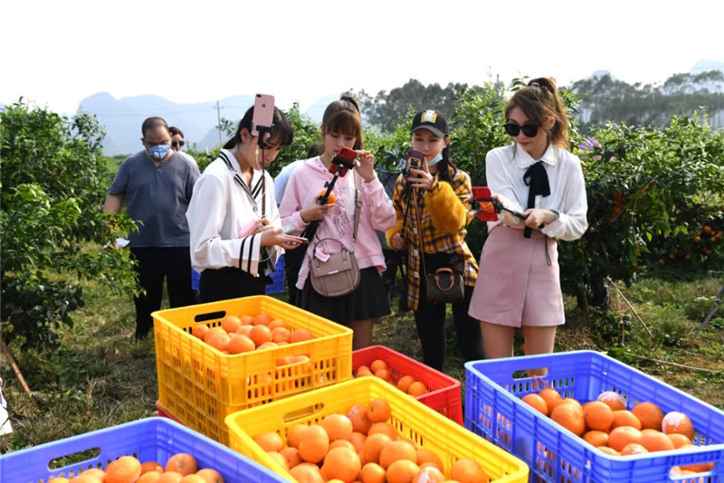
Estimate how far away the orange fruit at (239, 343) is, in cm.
195.8
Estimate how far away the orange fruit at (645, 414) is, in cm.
169.7
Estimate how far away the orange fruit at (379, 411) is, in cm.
168.8
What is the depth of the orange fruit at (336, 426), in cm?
164.2
